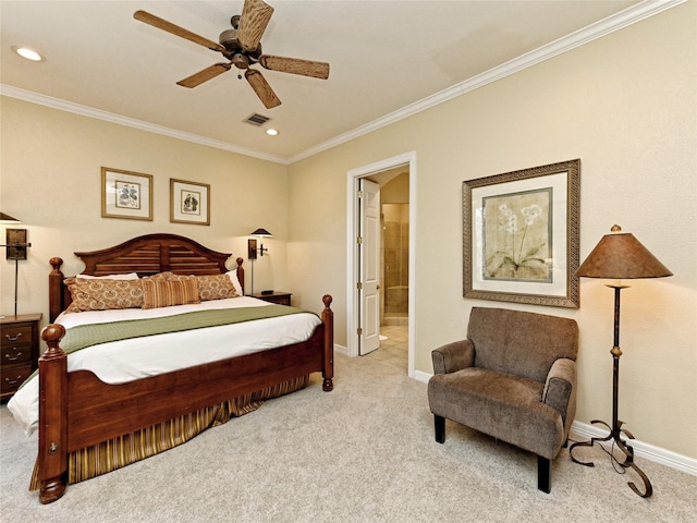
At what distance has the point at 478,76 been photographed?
2.89 m

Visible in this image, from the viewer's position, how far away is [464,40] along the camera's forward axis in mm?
2432

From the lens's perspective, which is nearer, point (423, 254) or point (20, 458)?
point (20, 458)

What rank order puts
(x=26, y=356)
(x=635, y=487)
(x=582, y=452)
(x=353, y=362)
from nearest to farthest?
(x=635, y=487) < (x=582, y=452) < (x=26, y=356) < (x=353, y=362)

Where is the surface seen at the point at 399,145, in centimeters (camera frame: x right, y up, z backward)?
(57, 130, -363)

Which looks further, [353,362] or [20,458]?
[353,362]

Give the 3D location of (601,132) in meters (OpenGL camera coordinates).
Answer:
(1.79, 0.91, -2.29)

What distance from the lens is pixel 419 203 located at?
135 inches

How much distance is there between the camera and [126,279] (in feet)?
11.8

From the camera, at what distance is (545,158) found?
2559 millimetres

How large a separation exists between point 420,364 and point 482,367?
99cm

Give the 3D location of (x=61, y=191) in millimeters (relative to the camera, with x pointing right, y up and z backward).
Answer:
(-3046, 746, -3430)

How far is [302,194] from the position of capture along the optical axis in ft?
16.6

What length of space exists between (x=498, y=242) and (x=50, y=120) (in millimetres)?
4626

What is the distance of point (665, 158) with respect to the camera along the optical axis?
6.73 ft

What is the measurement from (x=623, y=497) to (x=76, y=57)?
480 cm

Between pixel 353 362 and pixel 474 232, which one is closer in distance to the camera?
pixel 474 232

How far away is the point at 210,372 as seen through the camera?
239cm

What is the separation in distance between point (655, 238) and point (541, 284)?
739 millimetres

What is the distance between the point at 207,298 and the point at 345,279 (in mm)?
1722

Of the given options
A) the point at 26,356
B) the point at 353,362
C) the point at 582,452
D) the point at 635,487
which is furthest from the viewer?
the point at 353,362

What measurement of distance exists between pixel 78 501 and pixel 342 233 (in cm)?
338

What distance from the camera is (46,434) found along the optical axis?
175 cm
